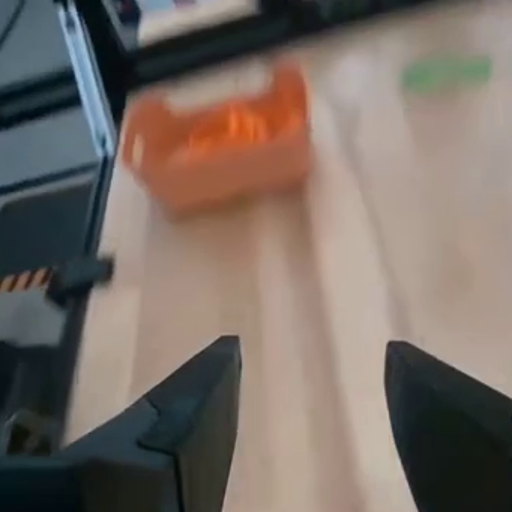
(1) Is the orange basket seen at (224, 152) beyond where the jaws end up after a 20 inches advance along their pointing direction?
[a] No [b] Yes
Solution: a
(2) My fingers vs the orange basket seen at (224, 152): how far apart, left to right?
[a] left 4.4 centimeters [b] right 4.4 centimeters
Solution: a
